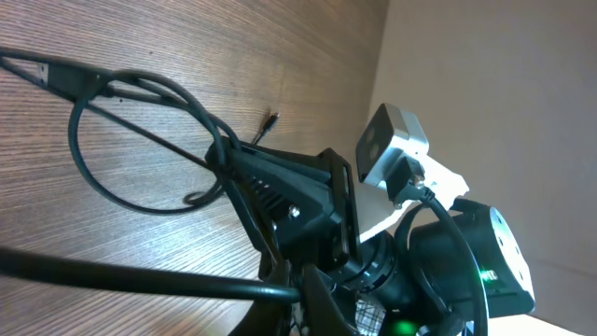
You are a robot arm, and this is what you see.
The camera is separated from the spot at <433, 202> by 6.6 inches.
Measured from the camera, the spot at <304, 95> is 19.5 inches away.
The depth of the spot at <554, 149> is 25.8 inches.
The z-distance from the camera to the spot at <47, 94> is 7.7 inches.
